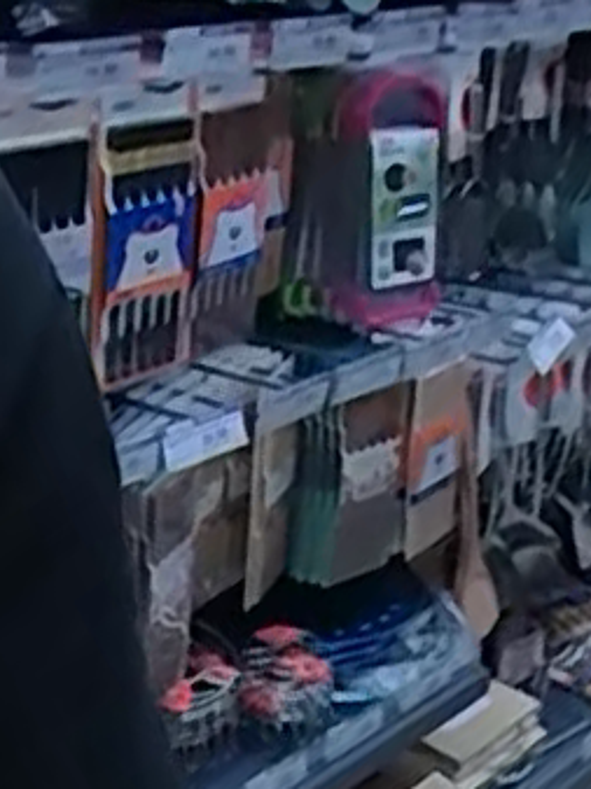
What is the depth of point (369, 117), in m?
1.62
